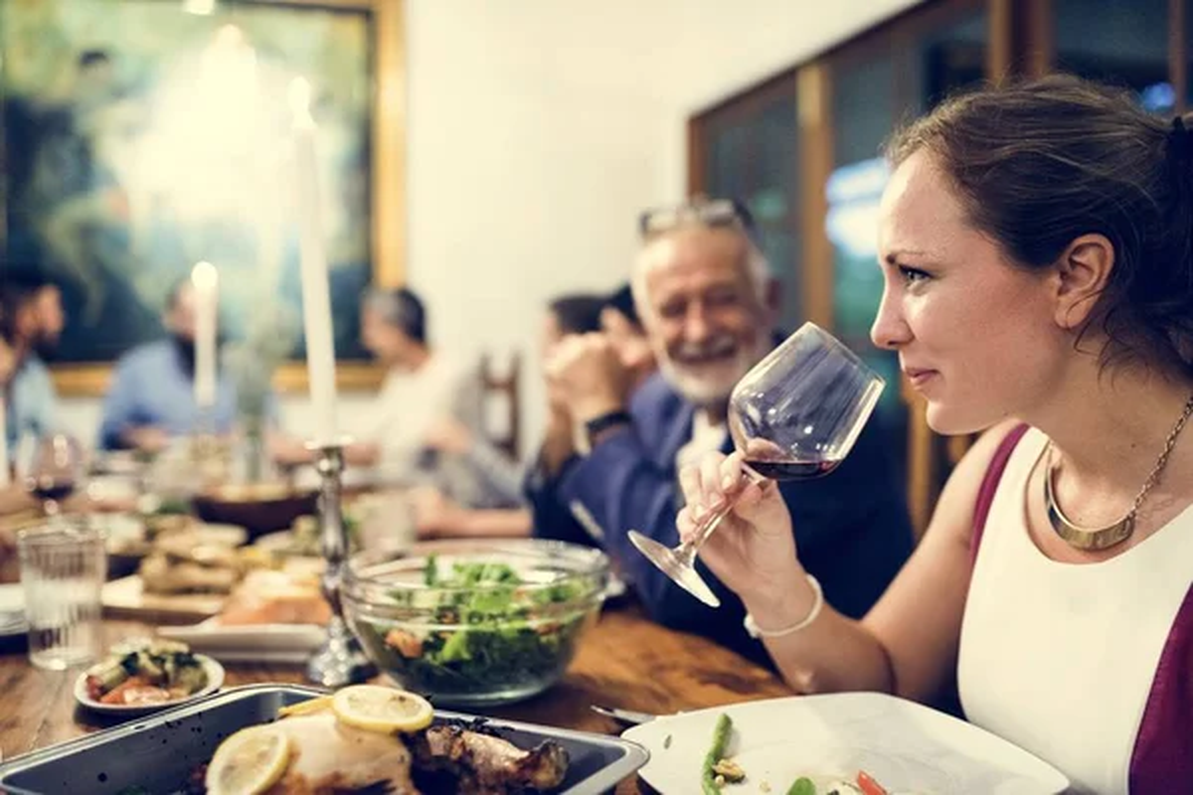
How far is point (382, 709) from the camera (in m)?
0.734
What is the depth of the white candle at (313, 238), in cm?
118.1
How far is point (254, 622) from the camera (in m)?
1.336
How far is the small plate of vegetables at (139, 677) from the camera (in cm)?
109.6
